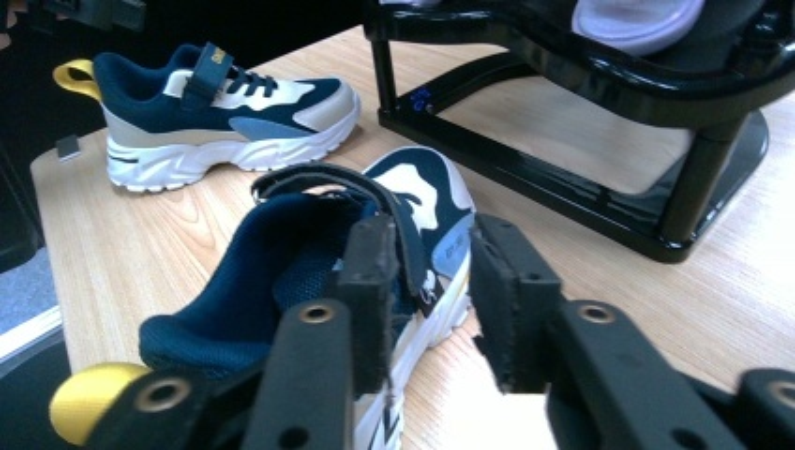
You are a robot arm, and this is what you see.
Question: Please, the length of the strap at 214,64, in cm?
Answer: about 5.0 cm

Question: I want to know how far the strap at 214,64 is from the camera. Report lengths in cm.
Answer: about 30.4 cm

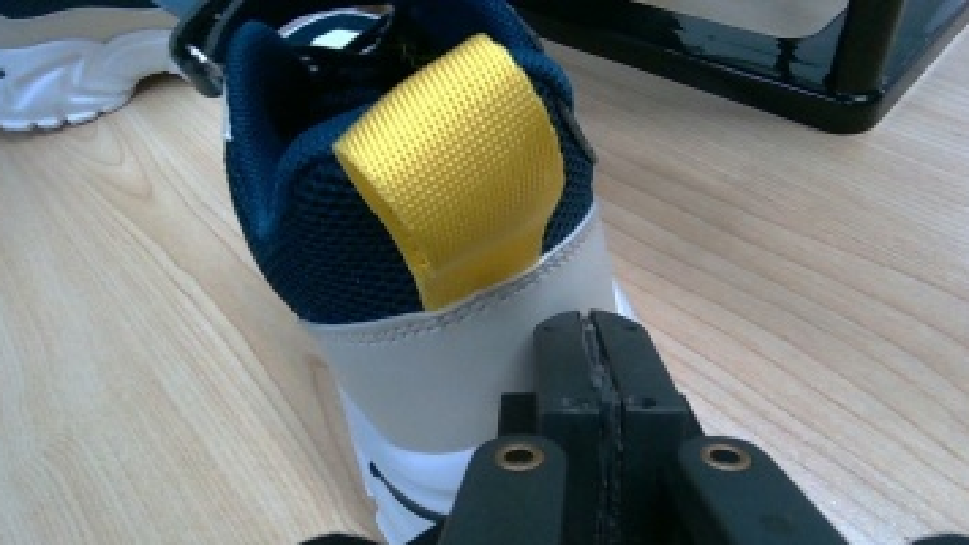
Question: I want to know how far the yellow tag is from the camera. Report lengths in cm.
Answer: about 7.8 cm

